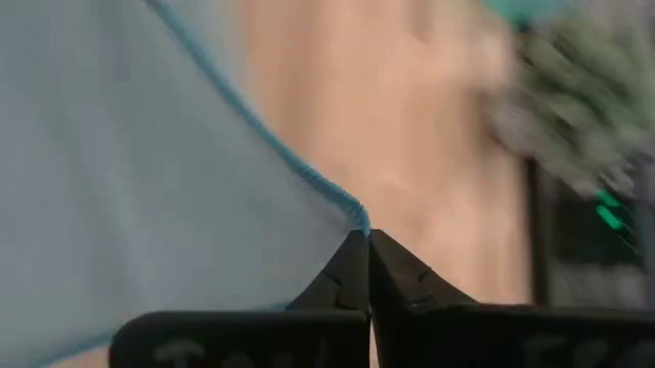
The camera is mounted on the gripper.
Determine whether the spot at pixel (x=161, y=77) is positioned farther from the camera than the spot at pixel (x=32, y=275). Yep.
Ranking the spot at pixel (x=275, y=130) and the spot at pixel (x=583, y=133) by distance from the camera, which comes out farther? The spot at pixel (x=583, y=133).
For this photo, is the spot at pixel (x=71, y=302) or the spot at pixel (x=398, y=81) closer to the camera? The spot at pixel (x=71, y=302).
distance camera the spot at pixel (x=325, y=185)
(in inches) About 9.0 inches.
